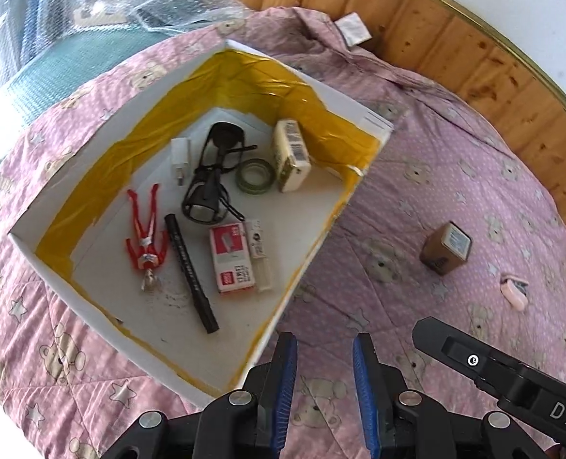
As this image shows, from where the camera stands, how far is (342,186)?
0.380 m

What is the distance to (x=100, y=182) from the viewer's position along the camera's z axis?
0.850ft

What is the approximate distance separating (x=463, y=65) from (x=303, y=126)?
36.2 centimetres

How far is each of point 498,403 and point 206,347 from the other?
25.4 centimetres

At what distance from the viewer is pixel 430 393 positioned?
0.279 meters

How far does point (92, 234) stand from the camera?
0.926 ft

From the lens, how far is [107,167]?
258mm

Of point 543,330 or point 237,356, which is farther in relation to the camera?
point 543,330

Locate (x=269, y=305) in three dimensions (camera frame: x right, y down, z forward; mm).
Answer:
(-15, 78, 299)

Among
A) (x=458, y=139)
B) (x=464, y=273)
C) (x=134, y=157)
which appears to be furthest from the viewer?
(x=458, y=139)

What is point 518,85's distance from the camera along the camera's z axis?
375 millimetres

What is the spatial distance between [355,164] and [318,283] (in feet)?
0.497

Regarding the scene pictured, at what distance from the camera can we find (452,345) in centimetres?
11.8

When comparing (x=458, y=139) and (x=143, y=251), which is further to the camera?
(x=458, y=139)

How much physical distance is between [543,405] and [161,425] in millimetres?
123

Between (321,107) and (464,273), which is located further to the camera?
(464,273)

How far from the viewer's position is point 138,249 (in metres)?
0.294

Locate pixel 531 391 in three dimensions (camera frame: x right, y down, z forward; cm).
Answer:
(8.7, 5.6, 6.5)

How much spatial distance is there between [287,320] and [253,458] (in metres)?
0.239

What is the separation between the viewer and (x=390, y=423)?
62 mm

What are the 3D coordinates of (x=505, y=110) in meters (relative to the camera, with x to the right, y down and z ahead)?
(0.419, -0.254, 0.430)

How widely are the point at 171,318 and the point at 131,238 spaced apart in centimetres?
9.8

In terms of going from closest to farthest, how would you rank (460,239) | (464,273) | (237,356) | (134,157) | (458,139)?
(237,356) < (134,157) < (460,239) < (464,273) < (458,139)
